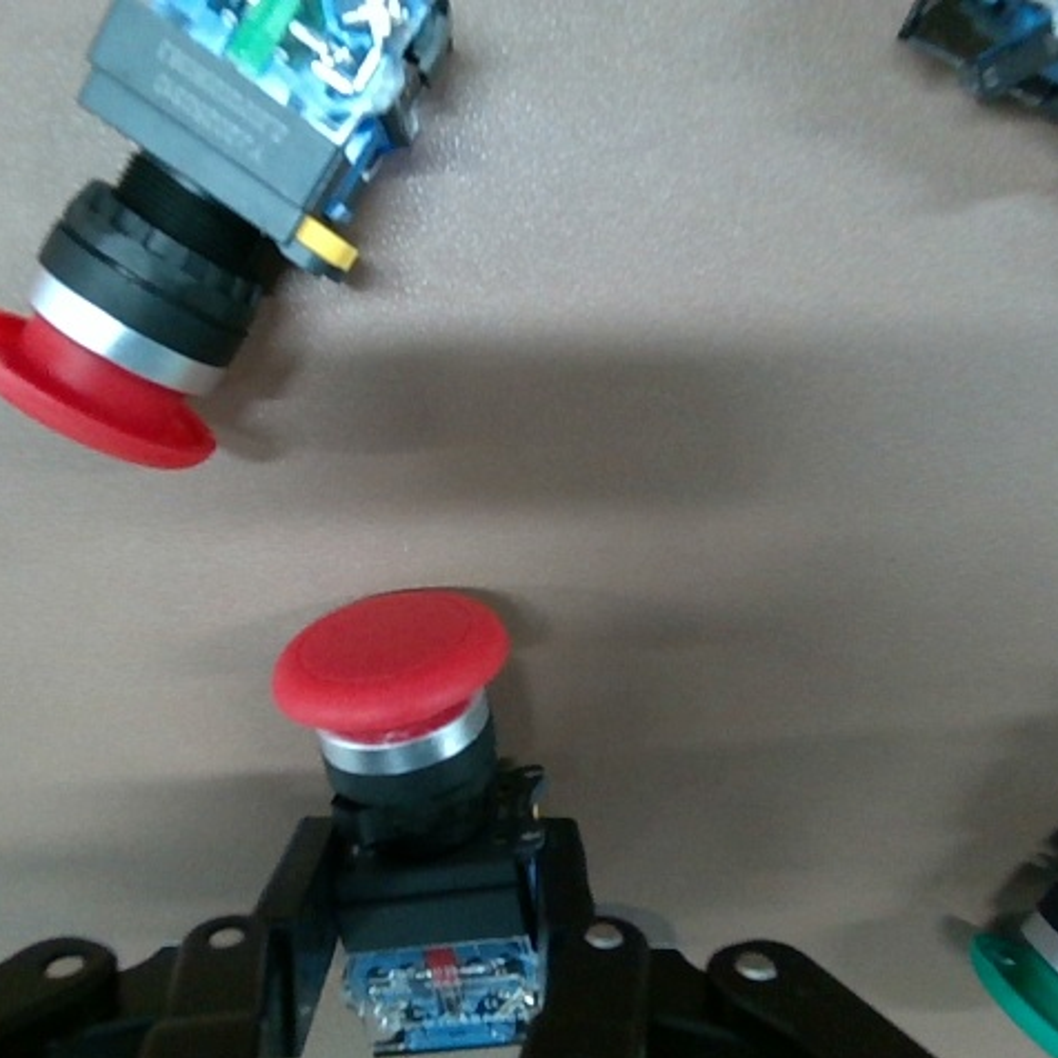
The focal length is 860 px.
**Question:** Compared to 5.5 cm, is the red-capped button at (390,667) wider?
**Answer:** No.

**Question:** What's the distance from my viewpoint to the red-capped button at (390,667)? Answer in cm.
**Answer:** I'd say 13.7 cm.

